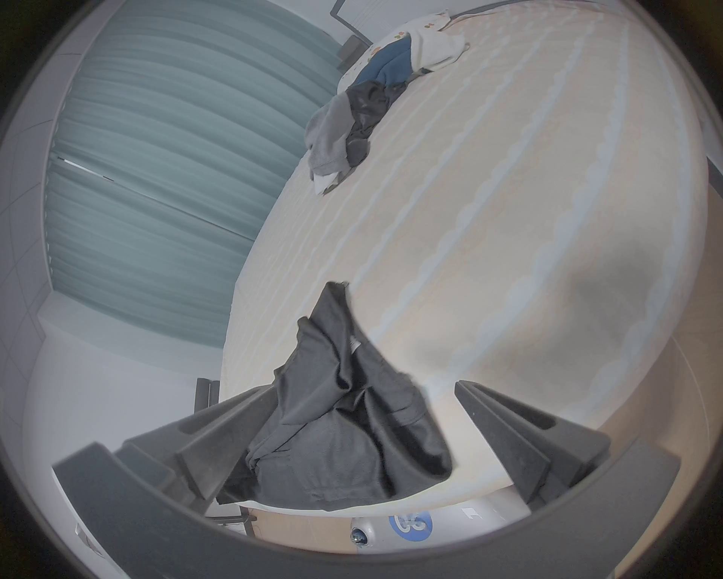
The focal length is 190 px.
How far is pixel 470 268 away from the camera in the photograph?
0.448ft

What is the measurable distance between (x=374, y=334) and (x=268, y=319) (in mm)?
356

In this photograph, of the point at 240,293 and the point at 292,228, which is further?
the point at 240,293

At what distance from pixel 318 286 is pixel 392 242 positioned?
148 millimetres

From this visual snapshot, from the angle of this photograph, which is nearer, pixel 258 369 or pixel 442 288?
pixel 442 288

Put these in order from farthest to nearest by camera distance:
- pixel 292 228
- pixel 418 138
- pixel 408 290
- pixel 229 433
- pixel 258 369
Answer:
pixel 292 228
pixel 258 369
pixel 418 138
pixel 408 290
pixel 229 433

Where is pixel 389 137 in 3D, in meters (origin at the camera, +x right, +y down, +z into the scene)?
(0.052, -0.274, 0.296)

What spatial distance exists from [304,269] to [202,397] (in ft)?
7.856

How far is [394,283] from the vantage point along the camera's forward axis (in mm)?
193

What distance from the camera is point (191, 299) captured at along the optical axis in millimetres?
1623

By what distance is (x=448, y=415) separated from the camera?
0.115 meters

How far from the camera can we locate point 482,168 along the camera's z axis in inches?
5.80

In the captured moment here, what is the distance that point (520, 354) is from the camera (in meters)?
0.094

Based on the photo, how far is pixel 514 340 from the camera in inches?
3.93

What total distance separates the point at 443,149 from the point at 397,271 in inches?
6.37

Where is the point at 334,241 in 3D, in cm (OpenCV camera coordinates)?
(-4.4, -7.9, 31.4)

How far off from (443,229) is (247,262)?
131.3 centimetres

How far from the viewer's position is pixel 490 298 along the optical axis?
0.390 ft

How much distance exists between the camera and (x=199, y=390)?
5.357 feet

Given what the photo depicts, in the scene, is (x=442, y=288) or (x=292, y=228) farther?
(x=292, y=228)

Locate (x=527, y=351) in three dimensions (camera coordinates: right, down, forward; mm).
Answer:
(99, 37, 92)

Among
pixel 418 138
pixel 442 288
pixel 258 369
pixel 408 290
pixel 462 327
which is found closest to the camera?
pixel 462 327

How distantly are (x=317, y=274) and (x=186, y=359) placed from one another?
2.587 metres
